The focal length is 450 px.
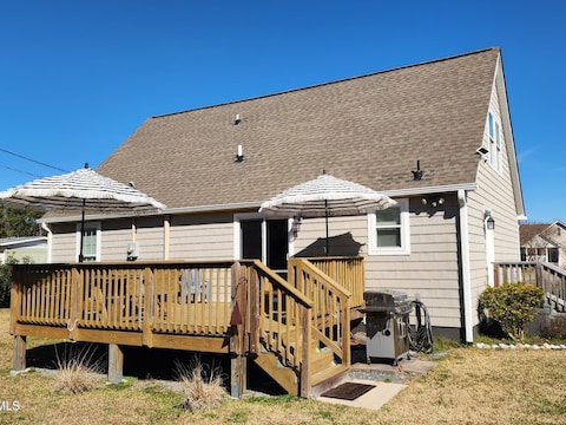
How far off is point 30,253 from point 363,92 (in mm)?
28204

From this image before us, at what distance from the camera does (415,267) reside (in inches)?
342

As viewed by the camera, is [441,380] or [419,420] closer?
[419,420]

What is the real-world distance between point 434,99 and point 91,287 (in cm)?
856

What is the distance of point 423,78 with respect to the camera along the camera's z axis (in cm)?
1169

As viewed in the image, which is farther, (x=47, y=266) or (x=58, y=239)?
(x=58, y=239)

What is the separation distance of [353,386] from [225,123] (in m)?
10.5

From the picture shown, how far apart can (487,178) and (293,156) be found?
15.5 feet

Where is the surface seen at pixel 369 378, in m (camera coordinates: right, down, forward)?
(1.26, 2.40, 6.39)

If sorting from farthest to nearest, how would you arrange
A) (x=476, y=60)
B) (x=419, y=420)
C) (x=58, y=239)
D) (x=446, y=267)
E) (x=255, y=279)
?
(x=58, y=239)
(x=476, y=60)
(x=446, y=267)
(x=255, y=279)
(x=419, y=420)

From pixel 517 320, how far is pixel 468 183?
2889mm

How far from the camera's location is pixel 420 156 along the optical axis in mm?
9218

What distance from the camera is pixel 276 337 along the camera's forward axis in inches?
229

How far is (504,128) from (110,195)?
35.9ft

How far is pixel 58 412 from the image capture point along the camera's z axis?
528cm

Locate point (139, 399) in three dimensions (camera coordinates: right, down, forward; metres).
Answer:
(-1.80, 2.35, 5.71)

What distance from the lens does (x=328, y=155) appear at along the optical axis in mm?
10784

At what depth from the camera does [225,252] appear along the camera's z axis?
435 inches

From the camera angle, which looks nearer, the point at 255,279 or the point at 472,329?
the point at 255,279

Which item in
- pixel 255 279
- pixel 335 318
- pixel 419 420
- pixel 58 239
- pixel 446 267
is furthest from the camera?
pixel 58 239

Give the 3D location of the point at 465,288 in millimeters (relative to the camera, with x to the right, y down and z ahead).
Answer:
(3402, 1419, 8150)

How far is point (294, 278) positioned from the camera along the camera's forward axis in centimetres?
652

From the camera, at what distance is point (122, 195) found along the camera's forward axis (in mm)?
7380
